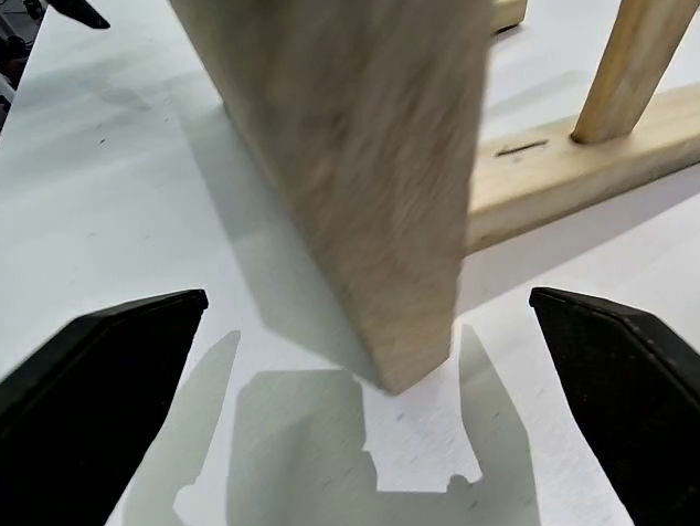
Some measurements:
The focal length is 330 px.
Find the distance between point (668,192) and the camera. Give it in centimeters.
15.7 centimeters
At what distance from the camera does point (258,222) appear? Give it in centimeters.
18.5 centimeters
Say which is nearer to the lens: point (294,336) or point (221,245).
Point (294,336)
